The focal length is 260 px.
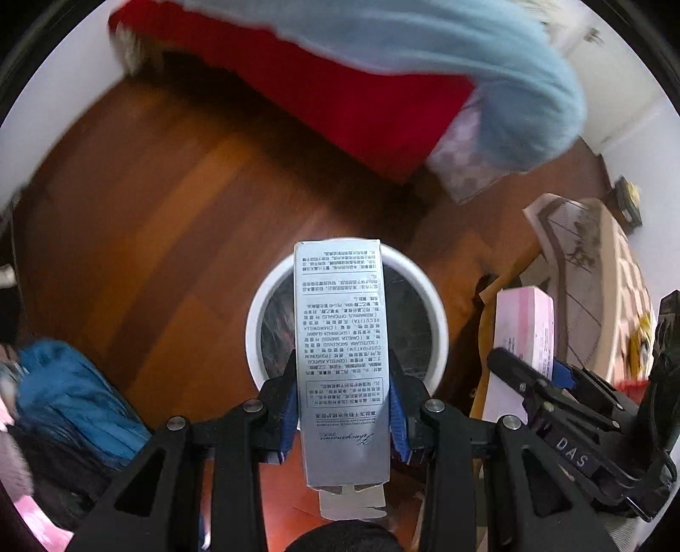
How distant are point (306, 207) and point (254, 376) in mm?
461

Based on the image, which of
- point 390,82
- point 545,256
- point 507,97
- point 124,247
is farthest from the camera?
point 124,247

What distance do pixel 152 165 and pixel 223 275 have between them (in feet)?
1.502

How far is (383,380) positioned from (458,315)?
1.988ft

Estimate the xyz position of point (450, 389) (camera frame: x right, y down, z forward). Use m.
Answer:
(0.274, 0.257, 0.581)

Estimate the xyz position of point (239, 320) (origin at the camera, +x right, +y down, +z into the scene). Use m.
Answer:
(-0.223, 0.073, 0.536)

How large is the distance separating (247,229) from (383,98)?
0.419m

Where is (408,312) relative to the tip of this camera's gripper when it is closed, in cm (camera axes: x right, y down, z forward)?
(9.6, 0.1, 23.6)

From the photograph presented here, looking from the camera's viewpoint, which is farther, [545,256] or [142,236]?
[142,236]

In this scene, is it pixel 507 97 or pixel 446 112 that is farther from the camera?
pixel 446 112

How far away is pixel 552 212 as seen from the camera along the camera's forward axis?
0.402 metres

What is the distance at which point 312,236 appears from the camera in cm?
60.6

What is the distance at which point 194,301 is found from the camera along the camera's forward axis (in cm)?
52.5

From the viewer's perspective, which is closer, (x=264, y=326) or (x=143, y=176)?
(x=264, y=326)

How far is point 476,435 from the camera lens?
66mm

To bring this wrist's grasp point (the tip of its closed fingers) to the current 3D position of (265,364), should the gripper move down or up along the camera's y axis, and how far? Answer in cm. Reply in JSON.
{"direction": "down", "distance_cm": 5.7}

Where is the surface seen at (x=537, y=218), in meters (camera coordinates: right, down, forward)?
(0.433, -0.154, 0.441)

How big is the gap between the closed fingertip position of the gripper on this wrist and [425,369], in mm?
230

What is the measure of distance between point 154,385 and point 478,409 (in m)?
0.679

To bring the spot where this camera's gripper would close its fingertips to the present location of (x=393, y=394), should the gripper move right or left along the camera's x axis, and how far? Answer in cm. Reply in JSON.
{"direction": "right", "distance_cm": 2.0}

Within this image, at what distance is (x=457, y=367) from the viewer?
23.52 inches

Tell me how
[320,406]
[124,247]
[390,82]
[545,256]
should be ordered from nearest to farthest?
[320,406]
[390,82]
[545,256]
[124,247]

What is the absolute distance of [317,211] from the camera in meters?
0.622

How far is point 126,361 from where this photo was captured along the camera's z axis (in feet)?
1.499

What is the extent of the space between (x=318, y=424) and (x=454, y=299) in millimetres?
626

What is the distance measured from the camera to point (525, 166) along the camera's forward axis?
0.303 meters

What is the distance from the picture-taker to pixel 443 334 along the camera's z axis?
31.1 centimetres
